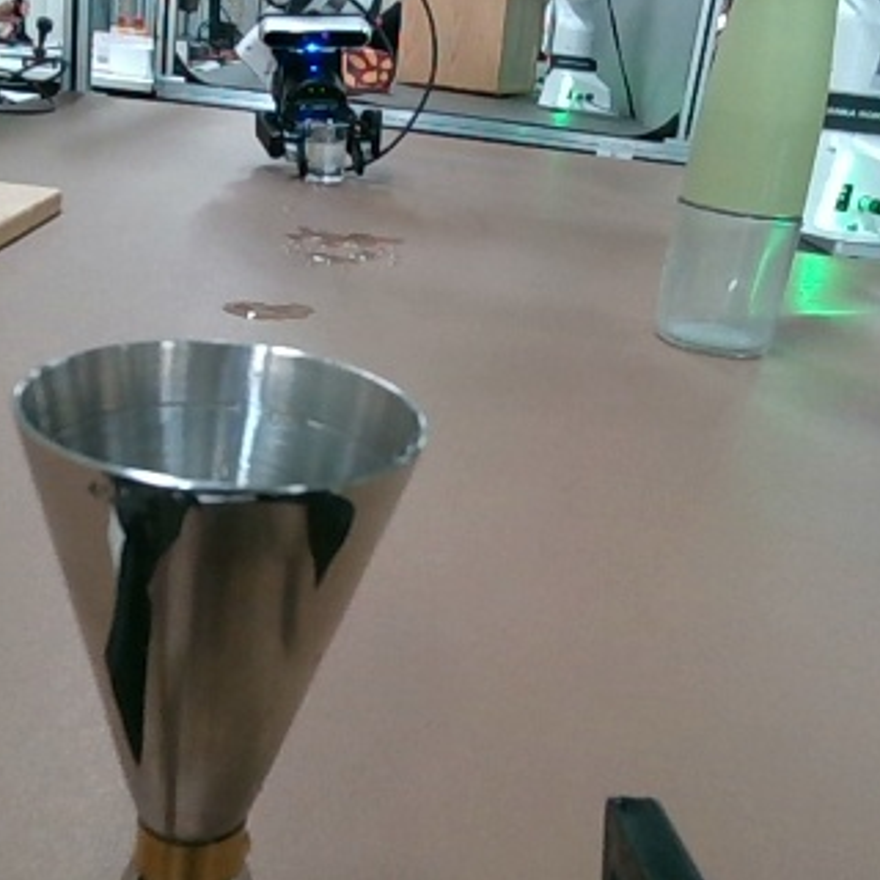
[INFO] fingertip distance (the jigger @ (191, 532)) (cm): 7.5
